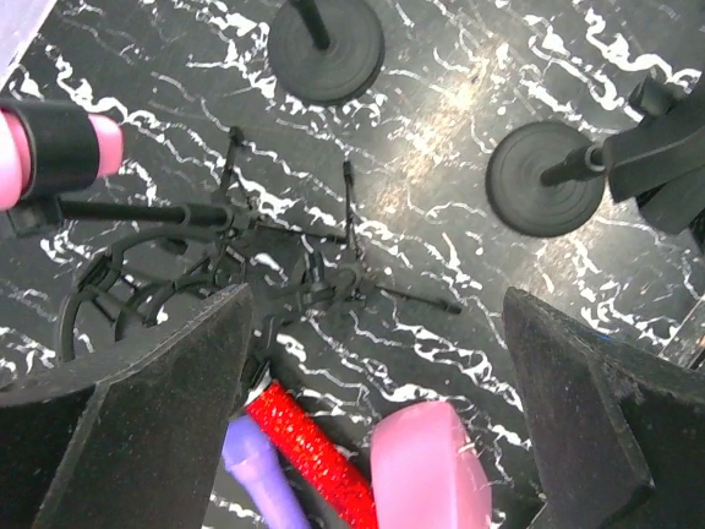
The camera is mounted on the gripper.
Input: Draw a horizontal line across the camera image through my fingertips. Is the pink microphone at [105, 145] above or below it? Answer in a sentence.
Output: The pink microphone at [105, 145] appears above the fingertips in the camera image.
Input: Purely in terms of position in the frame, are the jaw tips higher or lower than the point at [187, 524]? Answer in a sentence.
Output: The jaw tips are higher in the frame.
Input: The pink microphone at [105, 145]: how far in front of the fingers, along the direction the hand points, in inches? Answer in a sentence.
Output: The gripper's remaining advance to be level with the pink microphone at [105, 145] is 1.6 inches.
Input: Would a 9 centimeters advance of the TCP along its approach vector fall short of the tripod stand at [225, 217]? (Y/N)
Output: Y
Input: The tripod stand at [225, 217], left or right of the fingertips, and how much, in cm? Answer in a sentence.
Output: The off-center distance of the tripod stand at [225, 217] from the gripper centerline is 12.4 centimeters to the left.
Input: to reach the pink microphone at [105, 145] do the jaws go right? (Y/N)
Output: N
